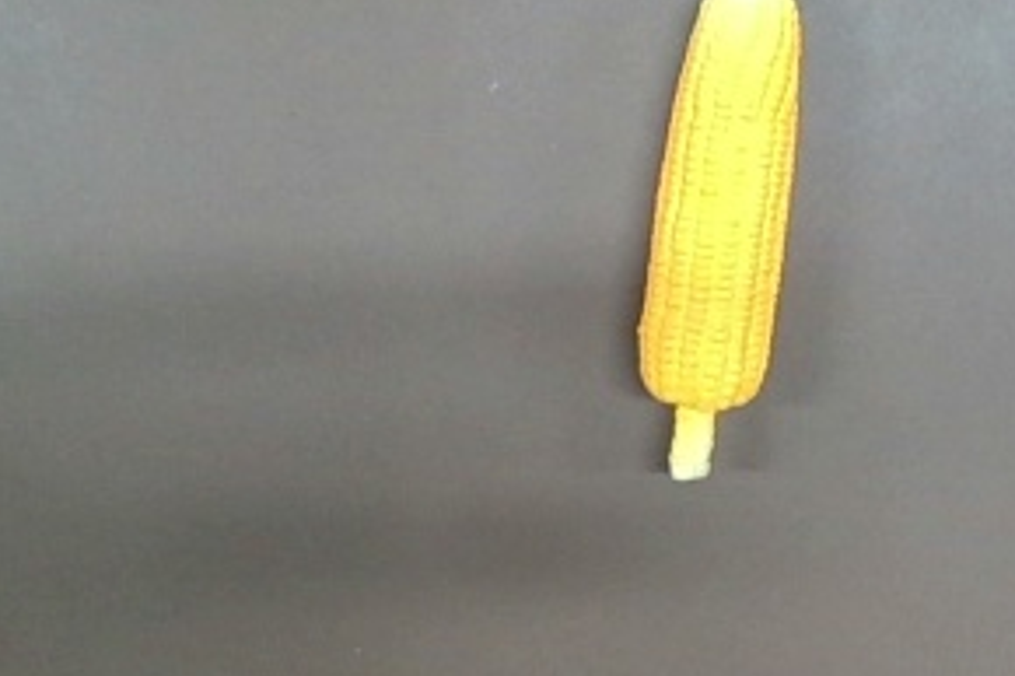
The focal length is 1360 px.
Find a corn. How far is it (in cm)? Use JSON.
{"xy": [736, 117], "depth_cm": 47.4}
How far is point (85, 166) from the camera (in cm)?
53.3
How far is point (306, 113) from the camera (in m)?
0.526
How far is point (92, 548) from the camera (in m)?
0.568
